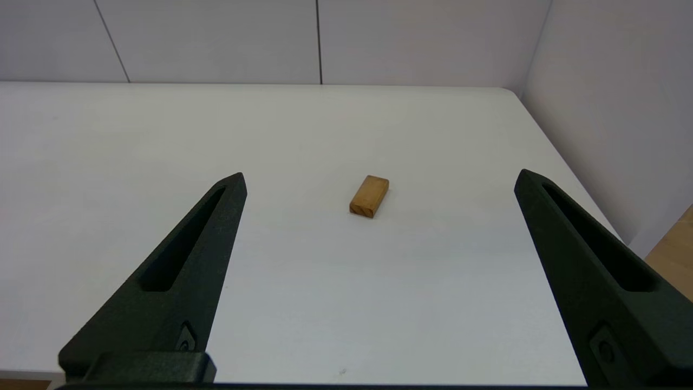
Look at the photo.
How far away does the rectangular slab at (370, 196) sit from the point where this was shot? 38cm
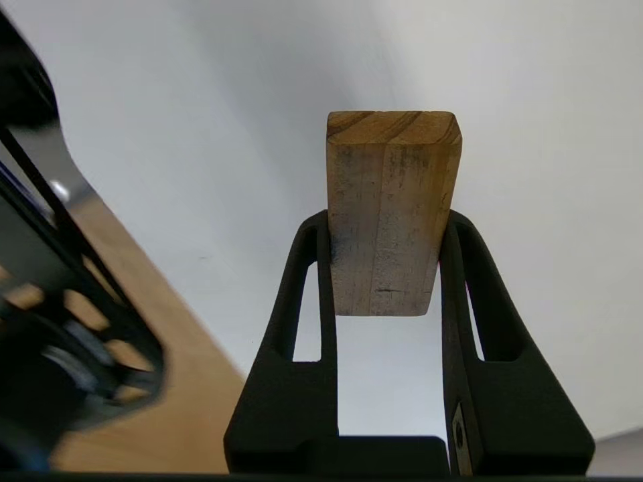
How far away does the spot at pixel (309, 195) sit from the point where this was shot? 30cm
